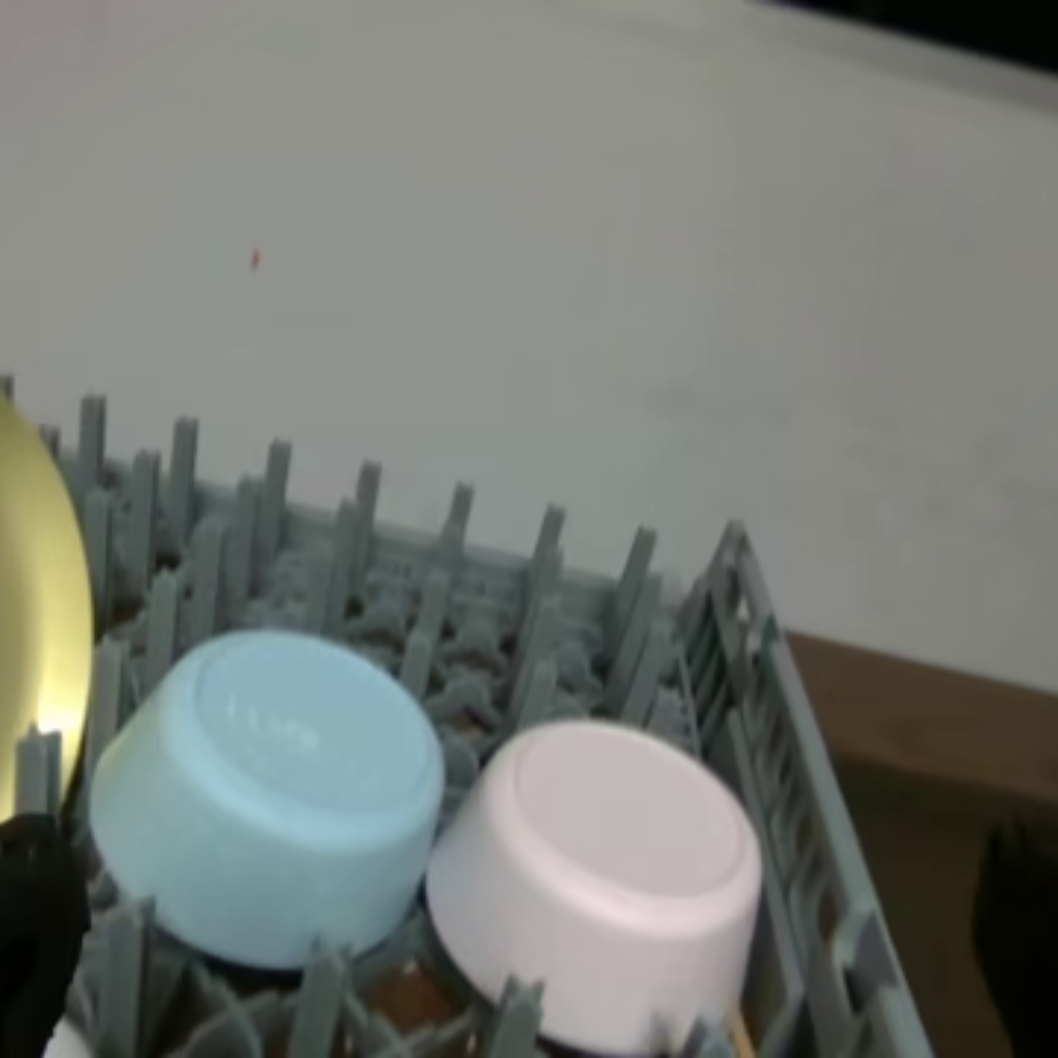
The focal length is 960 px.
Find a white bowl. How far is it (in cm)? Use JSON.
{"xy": [598, 862], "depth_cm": 29.4}
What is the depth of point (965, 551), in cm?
64.6
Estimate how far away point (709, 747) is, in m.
0.49
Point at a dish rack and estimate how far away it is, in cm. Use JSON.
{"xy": [695, 686], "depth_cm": 54.7}
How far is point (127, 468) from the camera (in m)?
0.59
